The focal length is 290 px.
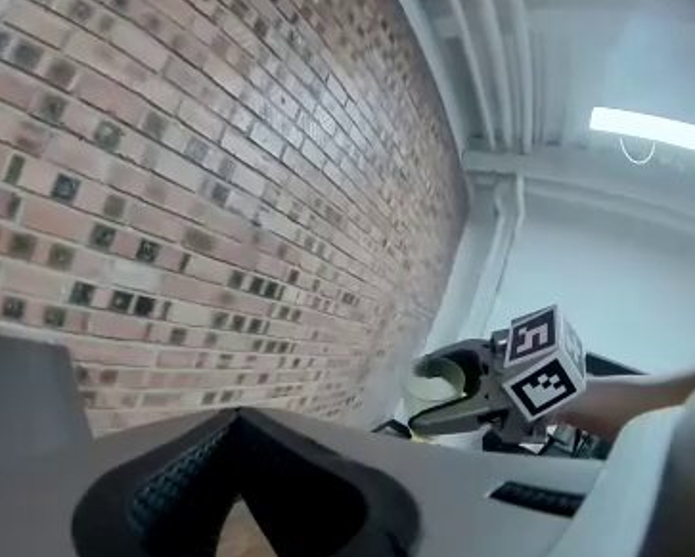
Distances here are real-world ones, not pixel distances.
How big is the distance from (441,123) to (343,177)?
3.823 ft

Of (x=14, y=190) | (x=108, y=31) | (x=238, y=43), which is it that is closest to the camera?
(x=14, y=190)

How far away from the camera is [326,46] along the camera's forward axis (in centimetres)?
75.2

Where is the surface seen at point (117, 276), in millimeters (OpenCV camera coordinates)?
(-436, 2, 439)

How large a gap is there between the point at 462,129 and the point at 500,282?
50.79 inches

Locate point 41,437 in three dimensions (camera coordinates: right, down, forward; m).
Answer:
(-0.337, 0.207, 0.192)

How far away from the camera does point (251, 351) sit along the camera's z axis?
84.9cm

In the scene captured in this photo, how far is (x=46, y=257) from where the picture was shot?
31.2 cm

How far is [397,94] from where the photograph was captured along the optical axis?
1190 mm

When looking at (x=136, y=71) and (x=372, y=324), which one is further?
(x=372, y=324)

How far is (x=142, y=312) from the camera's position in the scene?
507 millimetres

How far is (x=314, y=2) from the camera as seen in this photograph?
0.66m

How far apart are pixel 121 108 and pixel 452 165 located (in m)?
2.21

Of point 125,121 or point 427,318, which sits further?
point 427,318

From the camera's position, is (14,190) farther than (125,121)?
No

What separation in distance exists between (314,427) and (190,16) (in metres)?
0.72

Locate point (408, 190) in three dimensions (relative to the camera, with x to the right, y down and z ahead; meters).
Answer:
(0.327, -0.444, 1.513)

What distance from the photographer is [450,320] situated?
2.88m

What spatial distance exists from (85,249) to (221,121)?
0.40 metres

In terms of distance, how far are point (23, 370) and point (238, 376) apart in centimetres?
62.2

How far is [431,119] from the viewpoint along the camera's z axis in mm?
1608

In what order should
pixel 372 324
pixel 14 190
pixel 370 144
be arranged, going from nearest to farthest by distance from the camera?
pixel 14 190
pixel 370 144
pixel 372 324

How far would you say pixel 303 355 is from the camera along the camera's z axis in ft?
3.65
